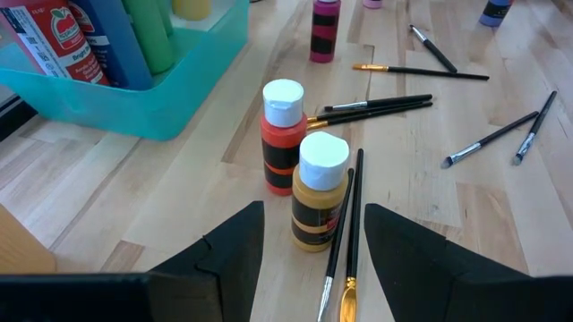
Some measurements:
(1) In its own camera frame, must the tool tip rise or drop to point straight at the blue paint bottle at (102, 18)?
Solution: Up
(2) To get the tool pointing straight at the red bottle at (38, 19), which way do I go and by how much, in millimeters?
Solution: 217 millimeters to the left, then 86 millimeters up
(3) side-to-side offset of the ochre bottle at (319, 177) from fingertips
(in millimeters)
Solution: 6 millimeters to the right
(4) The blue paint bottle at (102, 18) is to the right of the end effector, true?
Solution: No
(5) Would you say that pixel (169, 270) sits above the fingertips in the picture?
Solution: No
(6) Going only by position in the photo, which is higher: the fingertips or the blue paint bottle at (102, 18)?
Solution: The blue paint bottle at (102, 18)
